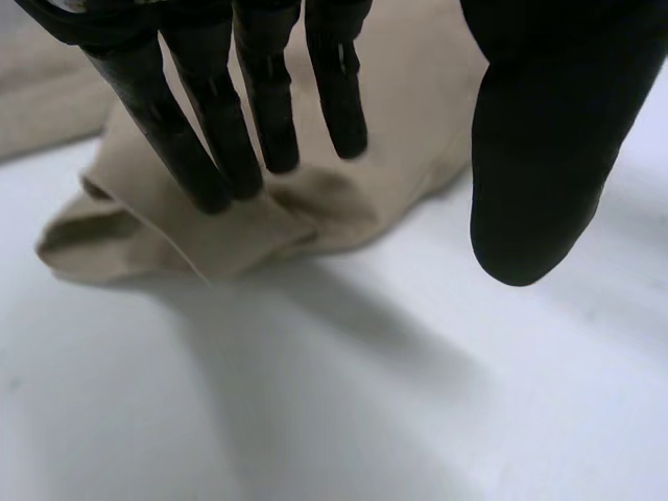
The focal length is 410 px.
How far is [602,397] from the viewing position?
0.250m

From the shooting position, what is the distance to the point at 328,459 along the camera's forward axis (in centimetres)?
23.9

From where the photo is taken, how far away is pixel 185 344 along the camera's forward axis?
280 millimetres

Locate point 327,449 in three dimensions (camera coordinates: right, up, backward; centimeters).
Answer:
(-0.5, -11.6, -24.2)

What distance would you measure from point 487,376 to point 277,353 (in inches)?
5.42

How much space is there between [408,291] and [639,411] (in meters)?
0.156

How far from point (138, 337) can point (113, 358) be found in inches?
0.80

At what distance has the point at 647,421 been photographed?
0.795 feet

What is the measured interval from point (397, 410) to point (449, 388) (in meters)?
0.036

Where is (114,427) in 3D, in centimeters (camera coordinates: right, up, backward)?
(-13.7, -10.8, -25.3)

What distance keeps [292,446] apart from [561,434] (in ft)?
0.523

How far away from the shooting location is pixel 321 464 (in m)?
0.238

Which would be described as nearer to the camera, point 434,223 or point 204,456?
point 204,456

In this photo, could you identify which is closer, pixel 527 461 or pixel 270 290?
pixel 527 461

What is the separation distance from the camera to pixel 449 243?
1.030 feet

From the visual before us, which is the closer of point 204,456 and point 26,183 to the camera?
point 204,456

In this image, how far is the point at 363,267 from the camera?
0.306 metres

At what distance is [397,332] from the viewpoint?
279 millimetres

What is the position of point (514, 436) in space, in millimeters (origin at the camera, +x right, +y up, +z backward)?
(106, -109, -241)

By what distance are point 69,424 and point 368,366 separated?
19.2 centimetres

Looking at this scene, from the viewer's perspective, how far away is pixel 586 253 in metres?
0.305
